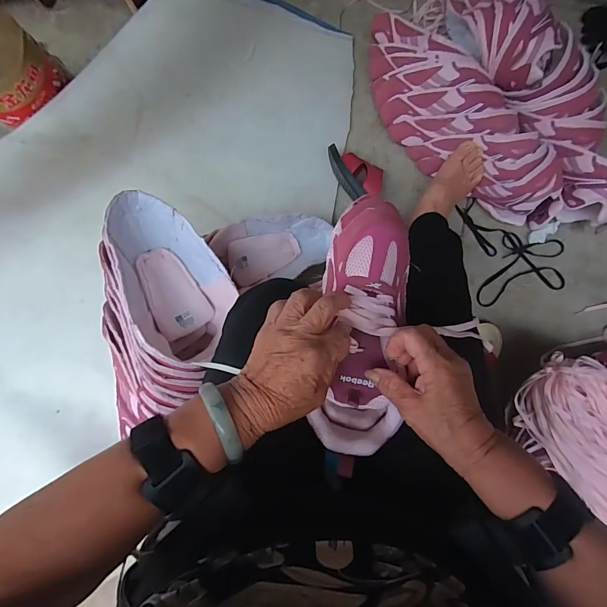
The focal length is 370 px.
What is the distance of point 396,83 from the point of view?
0.705 m

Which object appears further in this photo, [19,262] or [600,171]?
[19,262]

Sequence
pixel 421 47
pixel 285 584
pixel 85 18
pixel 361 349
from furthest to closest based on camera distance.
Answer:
pixel 85 18
pixel 421 47
pixel 361 349
pixel 285 584

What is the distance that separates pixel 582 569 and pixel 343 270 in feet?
0.985

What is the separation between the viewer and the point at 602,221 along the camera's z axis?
2.094 feet

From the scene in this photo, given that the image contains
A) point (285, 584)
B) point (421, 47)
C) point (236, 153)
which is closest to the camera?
point (285, 584)

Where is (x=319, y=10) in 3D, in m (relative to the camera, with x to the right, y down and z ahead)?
(0.041, -0.665, 0.812)

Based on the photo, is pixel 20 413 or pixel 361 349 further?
pixel 20 413

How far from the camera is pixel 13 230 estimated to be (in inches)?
31.03

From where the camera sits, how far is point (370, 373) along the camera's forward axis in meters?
0.339

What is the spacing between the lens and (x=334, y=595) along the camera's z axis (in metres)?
0.257

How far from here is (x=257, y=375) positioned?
0.307 metres

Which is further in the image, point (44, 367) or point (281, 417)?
point (44, 367)

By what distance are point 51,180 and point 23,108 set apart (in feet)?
0.406

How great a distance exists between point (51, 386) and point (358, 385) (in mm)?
751

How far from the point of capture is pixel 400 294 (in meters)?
0.409

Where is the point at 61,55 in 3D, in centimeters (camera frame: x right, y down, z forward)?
(-53.8, -56.2, 87.0)

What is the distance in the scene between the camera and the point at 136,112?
0.733 m

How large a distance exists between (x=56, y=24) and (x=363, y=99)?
2.357ft

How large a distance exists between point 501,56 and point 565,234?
1.236 feet

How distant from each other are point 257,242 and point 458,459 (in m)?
0.510

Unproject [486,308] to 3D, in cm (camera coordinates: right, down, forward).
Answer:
(38.9, 1.0, 74.1)

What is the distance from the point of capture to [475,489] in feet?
0.907
